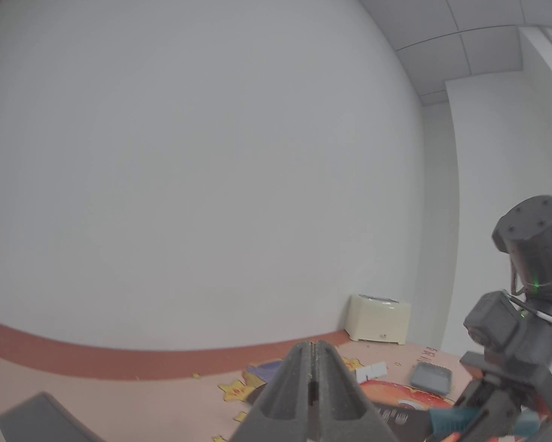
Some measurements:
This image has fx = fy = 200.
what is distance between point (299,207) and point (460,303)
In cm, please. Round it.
They're about 126 cm apart.
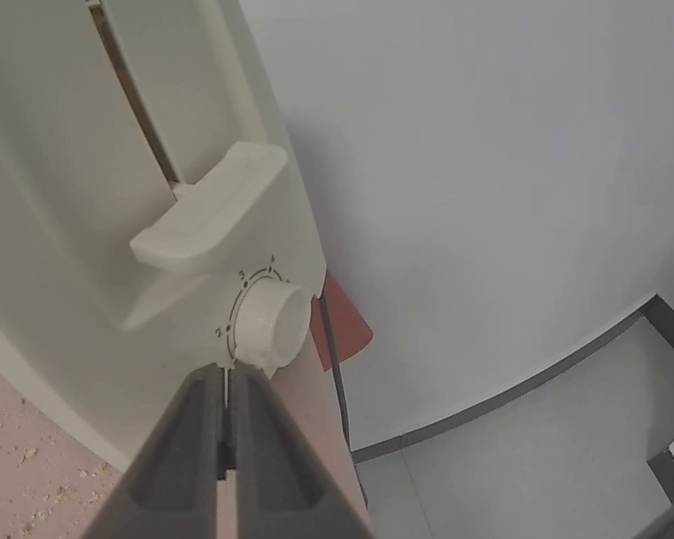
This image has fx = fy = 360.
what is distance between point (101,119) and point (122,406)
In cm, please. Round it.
They're about 7 cm apart.
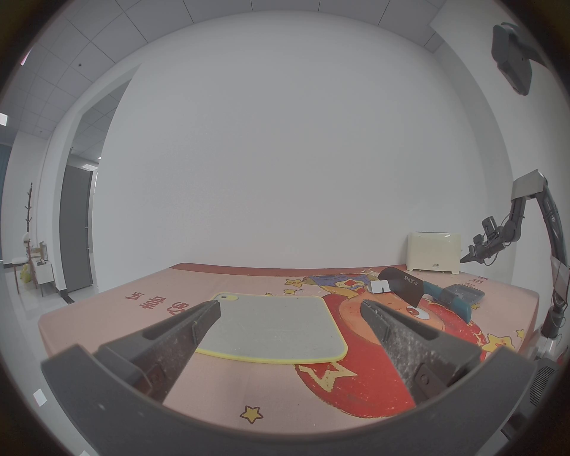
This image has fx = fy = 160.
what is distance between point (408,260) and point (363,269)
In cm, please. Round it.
They're about 20 cm apart.
